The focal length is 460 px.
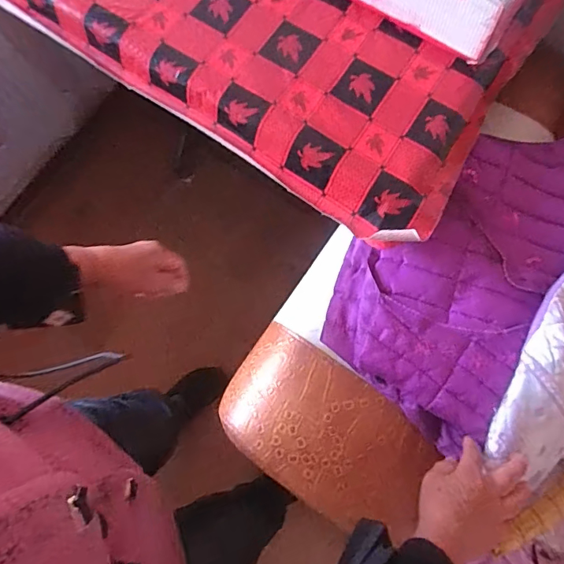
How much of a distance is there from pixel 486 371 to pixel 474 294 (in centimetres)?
9.4

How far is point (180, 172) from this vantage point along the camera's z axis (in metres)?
1.26

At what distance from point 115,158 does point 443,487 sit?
3.705ft

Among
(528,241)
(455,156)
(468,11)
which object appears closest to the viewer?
(468,11)

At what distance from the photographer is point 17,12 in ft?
1.96

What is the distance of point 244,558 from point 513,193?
0.67 metres

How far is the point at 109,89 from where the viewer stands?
1178 mm

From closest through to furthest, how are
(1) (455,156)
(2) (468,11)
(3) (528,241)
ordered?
(2) (468,11) → (1) (455,156) → (3) (528,241)

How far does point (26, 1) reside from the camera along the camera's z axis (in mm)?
592

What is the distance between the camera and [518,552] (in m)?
0.70

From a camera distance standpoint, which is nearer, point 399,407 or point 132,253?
point 132,253

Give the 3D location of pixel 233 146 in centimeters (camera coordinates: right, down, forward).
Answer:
(-5.4, -16.2, 53.4)

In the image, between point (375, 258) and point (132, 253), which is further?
point (375, 258)

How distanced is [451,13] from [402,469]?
527mm

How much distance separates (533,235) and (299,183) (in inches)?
12.24

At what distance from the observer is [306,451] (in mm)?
574

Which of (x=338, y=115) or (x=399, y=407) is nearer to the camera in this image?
(x=338, y=115)

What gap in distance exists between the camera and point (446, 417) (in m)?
0.53

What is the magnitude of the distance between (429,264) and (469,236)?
6.3 centimetres

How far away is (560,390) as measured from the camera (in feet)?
1.64

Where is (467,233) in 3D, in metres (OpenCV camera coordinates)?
(0.242, -0.064, 0.565)

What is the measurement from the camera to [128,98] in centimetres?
119.4

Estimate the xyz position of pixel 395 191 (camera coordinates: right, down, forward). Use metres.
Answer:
(0.126, -0.100, 0.480)
